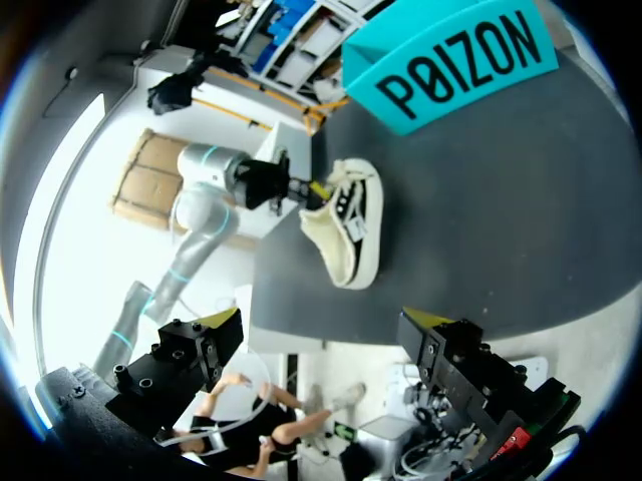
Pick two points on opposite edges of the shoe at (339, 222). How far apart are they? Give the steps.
True span ~ 13.9 cm
Opposite edges: (301, 220), (380, 226)
Span in pixels = sqrt((380 - 301)**2 + (226 - 220)**2) = 79 px
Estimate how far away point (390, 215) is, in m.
0.352
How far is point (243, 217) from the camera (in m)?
0.724
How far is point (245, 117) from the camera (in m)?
1.470
